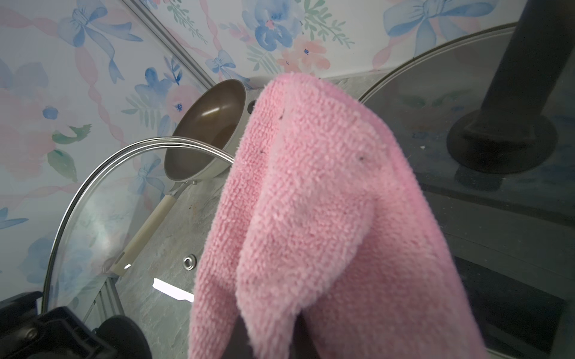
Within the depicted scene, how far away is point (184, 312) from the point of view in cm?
42.2

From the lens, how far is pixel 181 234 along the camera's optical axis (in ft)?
1.780

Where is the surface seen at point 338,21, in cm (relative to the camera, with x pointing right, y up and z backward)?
(12.5, 28.8, -39.2)

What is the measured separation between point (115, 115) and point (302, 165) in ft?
2.466

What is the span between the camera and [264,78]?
62.6 cm

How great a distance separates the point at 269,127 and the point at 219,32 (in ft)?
2.015

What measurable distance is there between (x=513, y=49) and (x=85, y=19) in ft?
2.757

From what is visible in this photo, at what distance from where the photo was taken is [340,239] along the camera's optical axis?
2.73 inches

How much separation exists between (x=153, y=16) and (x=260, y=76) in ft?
1.215

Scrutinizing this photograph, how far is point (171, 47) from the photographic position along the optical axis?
67.3 centimetres

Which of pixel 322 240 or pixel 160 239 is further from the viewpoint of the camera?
pixel 160 239

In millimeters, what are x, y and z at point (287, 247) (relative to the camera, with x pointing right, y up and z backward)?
(4, -23, -71)

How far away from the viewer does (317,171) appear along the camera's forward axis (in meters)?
0.069

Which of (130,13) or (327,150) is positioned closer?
(327,150)

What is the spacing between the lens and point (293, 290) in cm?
6.5

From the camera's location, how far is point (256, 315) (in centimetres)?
6.3

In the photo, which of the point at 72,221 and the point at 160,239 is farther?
the point at 160,239

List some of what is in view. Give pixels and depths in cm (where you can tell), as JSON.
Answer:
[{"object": "pink cloth", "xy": [326, 202], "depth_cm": 7.0}, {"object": "brown frying pan", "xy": [205, 130], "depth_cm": 63.6}, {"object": "smaller glass lid", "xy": [466, 232]}]
